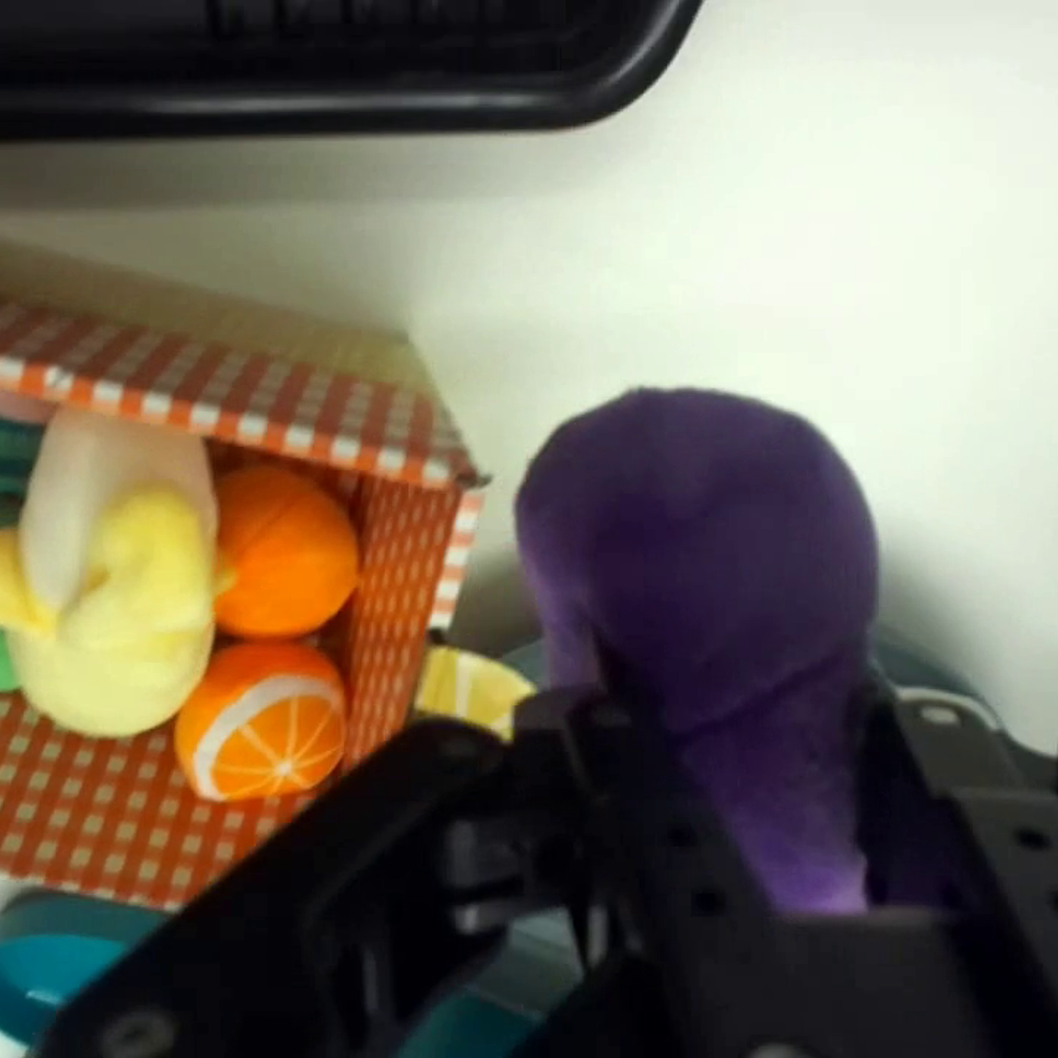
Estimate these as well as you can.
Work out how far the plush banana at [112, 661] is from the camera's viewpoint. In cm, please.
Roughly 27.4 cm.
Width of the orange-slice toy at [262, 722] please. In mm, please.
Somewhere near 51 mm.
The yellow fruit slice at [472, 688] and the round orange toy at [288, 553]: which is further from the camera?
The round orange toy is the farther one.
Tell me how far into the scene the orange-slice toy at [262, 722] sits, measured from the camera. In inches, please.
It's about 12.7 in away.
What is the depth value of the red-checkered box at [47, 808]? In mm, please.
The red-checkered box at [47, 808] sits about 345 mm away.
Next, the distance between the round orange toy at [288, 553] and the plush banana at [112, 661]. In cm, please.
It comes to 6.8 cm.
